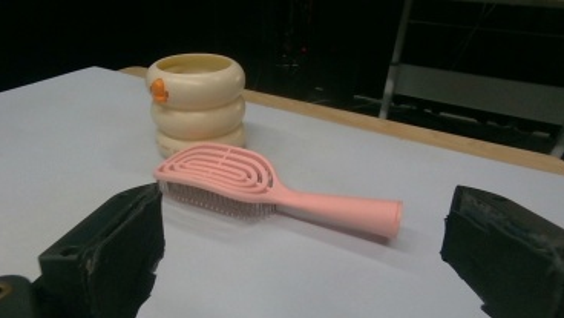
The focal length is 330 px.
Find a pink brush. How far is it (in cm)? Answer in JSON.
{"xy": [216, 175], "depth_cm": 29.3}
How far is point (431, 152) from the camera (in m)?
0.399
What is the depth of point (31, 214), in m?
0.295
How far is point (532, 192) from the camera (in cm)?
33.3
